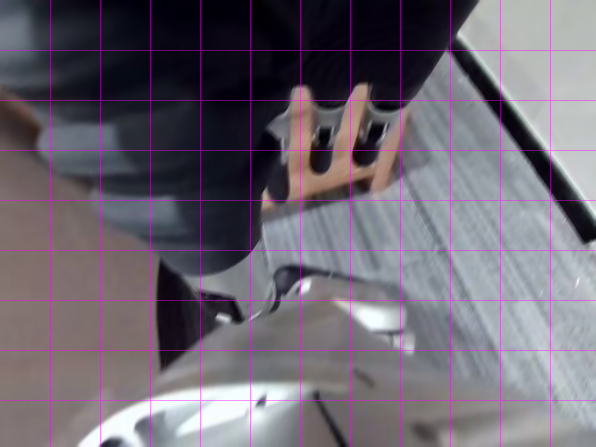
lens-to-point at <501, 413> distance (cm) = 9.0
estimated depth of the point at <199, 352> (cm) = 8.7
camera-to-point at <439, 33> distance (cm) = 6.2
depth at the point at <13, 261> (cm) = 32.8
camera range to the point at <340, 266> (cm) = 65.5
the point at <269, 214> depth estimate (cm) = 72.5
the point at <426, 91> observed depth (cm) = 72.7
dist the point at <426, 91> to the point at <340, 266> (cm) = 50.7
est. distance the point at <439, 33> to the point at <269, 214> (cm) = 66.9
